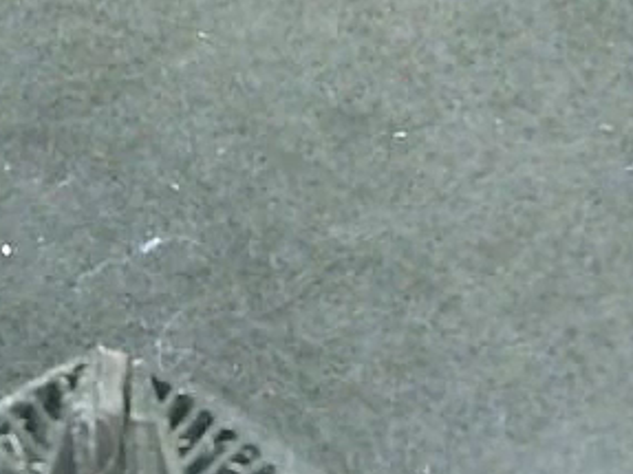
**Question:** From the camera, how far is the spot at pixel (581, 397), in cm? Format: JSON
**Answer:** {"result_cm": 14.4}

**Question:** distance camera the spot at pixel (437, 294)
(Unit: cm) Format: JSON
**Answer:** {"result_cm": 14.2}

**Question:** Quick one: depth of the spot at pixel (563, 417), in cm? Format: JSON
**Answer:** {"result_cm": 14.5}

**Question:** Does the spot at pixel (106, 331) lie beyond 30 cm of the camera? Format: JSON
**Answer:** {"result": false}

